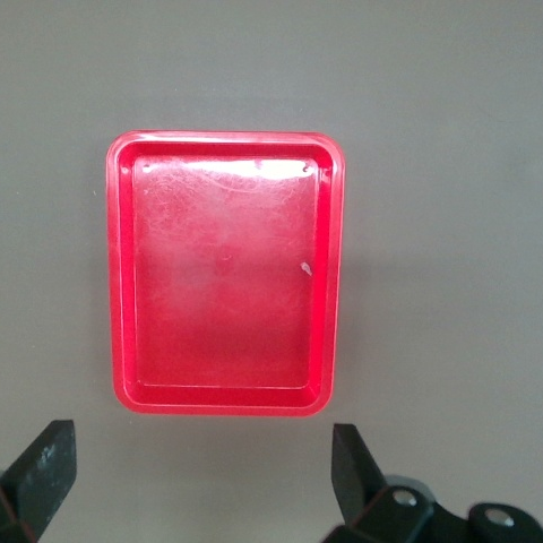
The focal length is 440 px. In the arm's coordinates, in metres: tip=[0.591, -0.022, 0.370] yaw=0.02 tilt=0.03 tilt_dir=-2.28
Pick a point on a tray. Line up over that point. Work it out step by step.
Tray: at (225, 284)
Going straight down, the gripper lands at: (231, 279)
Gap right in the picture ≈ -0.007 m
Gap up in the picture ≈ -0.005 m
Picture right, in the arm's axes = (cos(yaw), sin(yaw)) = (cos(0.02), sin(0.02)) = (1.000, 0.020)
Picture up, in the arm's axes = (-sin(yaw), cos(yaw)) = (-0.020, 1.000)
Move = gap right × picture right + gap up × picture up = -0.007 × (1.000, 0.020) + (-0.005) × (-0.020, 1.000) = (-0.007, -0.005) m
Goal = tip + move = (0.591, -0.022) + (-0.007, -0.005) = (0.584, -0.027) m
Distance to move = √((-0.007)² + (-0.005)²) = 0.009 m
Already lined up (within 0.02 m)? 0.009 < 0.02, so yes
